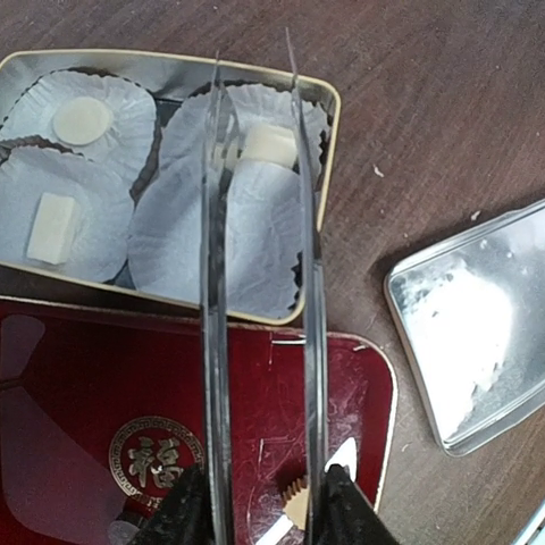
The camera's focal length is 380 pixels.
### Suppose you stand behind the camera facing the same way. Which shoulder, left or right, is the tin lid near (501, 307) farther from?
left

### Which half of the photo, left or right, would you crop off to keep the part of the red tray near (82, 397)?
right

